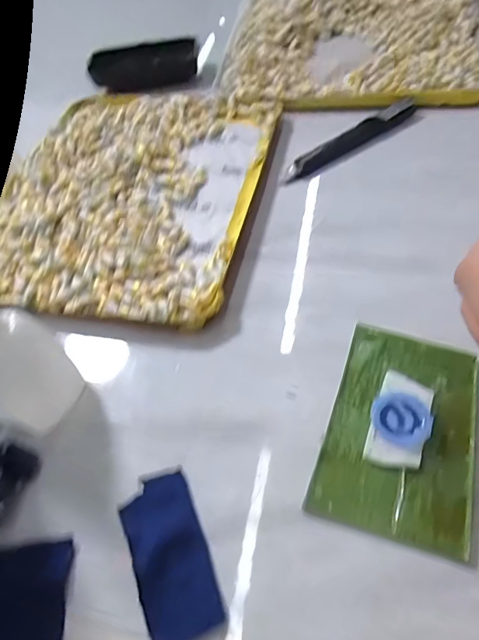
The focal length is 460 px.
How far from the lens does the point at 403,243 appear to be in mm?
300

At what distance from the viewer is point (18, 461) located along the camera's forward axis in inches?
9.10

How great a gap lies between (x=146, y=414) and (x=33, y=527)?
7.3 cm

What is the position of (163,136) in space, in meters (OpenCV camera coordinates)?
(-0.063, -0.151, 0.380)

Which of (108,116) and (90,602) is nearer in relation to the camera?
(90,602)

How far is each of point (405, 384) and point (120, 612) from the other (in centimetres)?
16.6

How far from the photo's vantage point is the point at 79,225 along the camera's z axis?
32.9cm

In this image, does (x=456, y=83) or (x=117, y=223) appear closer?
(x=117, y=223)

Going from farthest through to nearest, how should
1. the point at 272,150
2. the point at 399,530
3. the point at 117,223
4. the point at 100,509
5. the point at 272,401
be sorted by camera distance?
the point at 272,150, the point at 117,223, the point at 272,401, the point at 100,509, the point at 399,530

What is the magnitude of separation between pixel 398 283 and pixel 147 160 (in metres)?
0.218

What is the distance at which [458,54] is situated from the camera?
0.410 metres

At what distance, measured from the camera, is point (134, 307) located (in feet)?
0.914

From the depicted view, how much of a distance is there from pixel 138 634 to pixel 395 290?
8.69 inches

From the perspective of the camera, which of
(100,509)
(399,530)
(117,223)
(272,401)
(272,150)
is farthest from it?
(272,150)

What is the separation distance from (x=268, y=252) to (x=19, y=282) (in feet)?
0.537

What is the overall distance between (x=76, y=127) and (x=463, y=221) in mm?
324

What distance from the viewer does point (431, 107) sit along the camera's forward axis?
0.380m

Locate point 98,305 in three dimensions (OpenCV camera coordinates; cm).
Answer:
(-8.6, -0.9, 27.9)

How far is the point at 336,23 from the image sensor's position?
469 mm

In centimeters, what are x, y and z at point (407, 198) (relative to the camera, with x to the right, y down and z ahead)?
(11.9, -8.5, 32.4)

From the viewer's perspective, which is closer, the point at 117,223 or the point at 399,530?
the point at 399,530

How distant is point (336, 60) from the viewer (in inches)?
17.81

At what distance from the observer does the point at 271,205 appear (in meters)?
0.339
